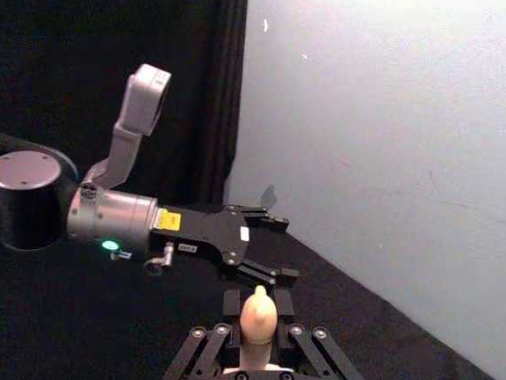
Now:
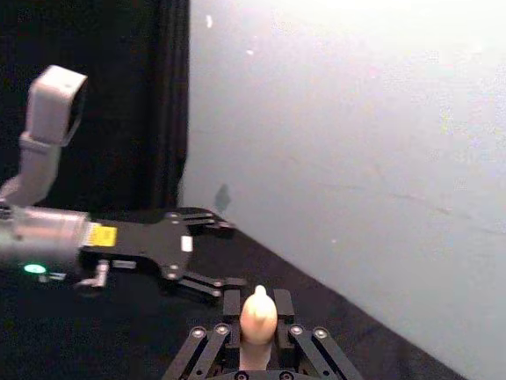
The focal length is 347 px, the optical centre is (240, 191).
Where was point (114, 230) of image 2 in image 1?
[179, 216]
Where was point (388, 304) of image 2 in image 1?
[433, 311]
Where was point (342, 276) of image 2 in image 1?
[386, 280]
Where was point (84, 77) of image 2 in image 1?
[169, 75]
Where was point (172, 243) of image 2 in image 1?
[231, 232]
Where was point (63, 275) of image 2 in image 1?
[129, 255]
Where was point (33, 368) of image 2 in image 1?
[100, 333]
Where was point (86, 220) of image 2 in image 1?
[155, 205]
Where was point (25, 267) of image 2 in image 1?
[103, 244]
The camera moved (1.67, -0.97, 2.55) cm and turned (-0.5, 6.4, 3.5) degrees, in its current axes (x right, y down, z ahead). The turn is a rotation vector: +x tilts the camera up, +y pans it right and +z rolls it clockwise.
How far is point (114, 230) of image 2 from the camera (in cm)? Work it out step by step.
Match in image 1: (179, 216)
Lens distortion: small
Corrected for the turn = (179, 216) rotated by (0.5, -6.4, -3.5) degrees = (140, 219)
Disparity in x = 140 − 114 = 26 px
Pixels from centre = 140 − 240 = -100 px
Depth = (focal length × move right − pixels from centre × move ahead) ÷ disparity = (347 × 1.67 − (-100) × 2.55) ÷ 26 = (579.49 − (-255)) ÷ 26 = 834.49 ÷ 26 = 32.1 cm
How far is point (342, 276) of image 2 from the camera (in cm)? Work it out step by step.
Match in image 1: (386, 280)
Lens distortion: small
Corrected for the turn = (386, 280) rotated by (0.5, -6.4, -3.5) degrees = (347, 266)
Disparity in y = 266 − 276 = -10 px
Pixels from centre = 266 − 191 = 75 px
Depth = (focal length × move down − pixels from centre × move ahead) ÷ disparity = (347 × (-0.97) − 75 × 2.55) ÷ (-10) = (-336.59 − 191.25) ÷ (-10) = -527.84 ÷ (-10) = 52.8 cm
